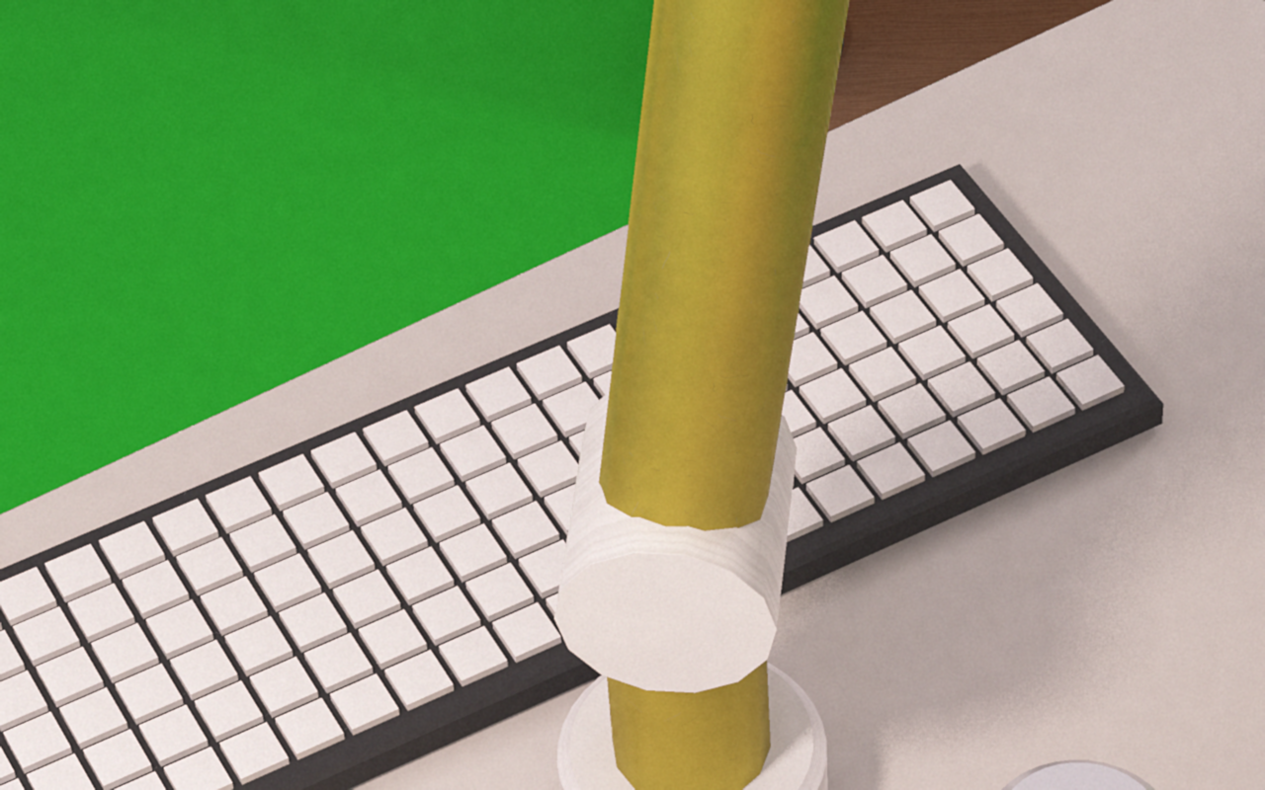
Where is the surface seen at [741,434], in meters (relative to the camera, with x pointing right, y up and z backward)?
(0.030, -0.011, -1.165)

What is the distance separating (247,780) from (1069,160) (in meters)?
0.385

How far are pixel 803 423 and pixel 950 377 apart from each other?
52mm

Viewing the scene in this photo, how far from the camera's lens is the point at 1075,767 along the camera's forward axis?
3.826 ft

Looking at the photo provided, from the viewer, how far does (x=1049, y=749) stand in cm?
133.8

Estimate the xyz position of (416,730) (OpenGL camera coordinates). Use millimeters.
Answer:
(-67, -104, -1338)

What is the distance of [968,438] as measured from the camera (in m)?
1.407

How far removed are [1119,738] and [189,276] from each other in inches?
51.21

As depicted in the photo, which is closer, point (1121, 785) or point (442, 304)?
point (1121, 785)

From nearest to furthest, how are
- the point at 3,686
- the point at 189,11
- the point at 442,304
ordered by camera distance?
the point at 3,686
the point at 442,304
the point at 189,11

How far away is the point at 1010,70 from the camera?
60.69 inches

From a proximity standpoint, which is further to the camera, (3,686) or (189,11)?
(189,11)

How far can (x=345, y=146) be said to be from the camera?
8.616 feet

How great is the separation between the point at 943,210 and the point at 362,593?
25.2 centimetres

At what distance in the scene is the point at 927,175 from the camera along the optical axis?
1508 millimetres

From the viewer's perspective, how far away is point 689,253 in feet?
3.640

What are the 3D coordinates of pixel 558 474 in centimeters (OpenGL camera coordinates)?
(-2.4, -2.6, -140.1)

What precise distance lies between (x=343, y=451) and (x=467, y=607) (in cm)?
8.0

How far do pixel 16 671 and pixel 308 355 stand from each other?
1.157m

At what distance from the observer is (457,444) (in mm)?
1412

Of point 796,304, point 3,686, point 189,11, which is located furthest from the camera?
point 189,11

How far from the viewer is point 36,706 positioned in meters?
1.347

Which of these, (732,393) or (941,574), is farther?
(941,574)
